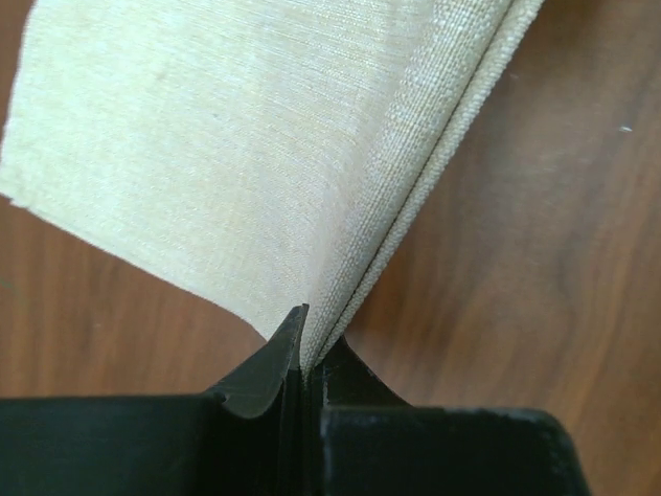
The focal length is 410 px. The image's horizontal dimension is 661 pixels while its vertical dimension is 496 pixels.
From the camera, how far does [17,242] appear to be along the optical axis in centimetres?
22.8

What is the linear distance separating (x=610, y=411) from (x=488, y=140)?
0.124 m

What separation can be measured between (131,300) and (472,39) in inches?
8.00

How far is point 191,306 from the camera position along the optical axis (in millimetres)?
207

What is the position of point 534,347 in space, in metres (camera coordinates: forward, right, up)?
(0.170, 0.087, -0.042)

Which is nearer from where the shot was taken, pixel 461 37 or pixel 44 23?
pixel 461 37

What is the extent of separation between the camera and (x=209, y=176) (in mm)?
192

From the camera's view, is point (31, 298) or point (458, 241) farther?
point (31, 298)

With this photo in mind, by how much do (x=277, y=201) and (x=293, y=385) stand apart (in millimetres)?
114

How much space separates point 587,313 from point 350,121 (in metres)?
0.125

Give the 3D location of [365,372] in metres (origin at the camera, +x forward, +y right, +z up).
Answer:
(0.089, 0.008, -0.027)

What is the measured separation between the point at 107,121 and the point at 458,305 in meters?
0.189

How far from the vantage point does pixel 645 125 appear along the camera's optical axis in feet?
0.488

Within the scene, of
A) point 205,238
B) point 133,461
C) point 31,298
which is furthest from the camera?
point 31,298

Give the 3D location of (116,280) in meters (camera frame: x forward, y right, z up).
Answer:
(0.216, -0.113, -0.017)

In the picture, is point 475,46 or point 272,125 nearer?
point 475,46

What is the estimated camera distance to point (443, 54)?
7.8 centimetres

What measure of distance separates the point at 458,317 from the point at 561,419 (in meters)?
0.062

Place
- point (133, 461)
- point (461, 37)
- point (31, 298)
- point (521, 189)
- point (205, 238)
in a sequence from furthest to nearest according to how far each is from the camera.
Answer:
1. point (31, 298)
2. point (205, 238)
3. point (521, 189)
4. point (461, 37)
5. point (133, 461)

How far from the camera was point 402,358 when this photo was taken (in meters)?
0.185

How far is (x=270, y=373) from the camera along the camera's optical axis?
3.44 inches

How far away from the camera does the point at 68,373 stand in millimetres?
232

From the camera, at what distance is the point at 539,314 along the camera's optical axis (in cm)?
16.8
